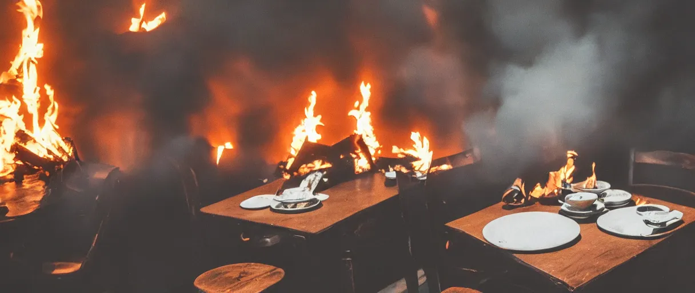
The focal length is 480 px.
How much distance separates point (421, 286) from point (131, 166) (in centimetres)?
275

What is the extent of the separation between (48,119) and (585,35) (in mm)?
4582

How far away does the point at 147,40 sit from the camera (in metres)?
4.35

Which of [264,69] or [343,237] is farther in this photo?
[264,69]

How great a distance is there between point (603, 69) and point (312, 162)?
8.51 feet

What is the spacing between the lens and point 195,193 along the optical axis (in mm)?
3820

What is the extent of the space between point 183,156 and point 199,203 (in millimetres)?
820

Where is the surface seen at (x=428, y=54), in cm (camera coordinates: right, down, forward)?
(88, -100, 523)

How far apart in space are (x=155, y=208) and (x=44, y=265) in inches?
43.3

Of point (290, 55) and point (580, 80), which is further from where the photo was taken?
point (290, 55)

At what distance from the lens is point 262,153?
5.15 meters

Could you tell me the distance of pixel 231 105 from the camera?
4910 millimetres

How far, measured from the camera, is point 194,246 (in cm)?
395

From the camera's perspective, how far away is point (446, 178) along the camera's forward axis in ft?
9.55

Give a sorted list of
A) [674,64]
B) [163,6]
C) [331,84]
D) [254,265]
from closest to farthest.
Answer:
[254,265], [674,64], [163,6], [331,84]

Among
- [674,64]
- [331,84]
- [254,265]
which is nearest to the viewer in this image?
[254,265]

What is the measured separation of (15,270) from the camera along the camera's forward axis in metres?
3.53

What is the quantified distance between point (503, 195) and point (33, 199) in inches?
120

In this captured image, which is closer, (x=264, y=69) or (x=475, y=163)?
(x=475, y=163)

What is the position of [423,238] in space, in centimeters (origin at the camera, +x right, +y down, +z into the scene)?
(43, 53, 275)

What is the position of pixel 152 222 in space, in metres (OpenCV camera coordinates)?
(-1.69, 0.66, 4.18)

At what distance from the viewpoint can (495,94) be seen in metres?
4.86

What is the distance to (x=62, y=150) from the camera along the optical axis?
4.01 m
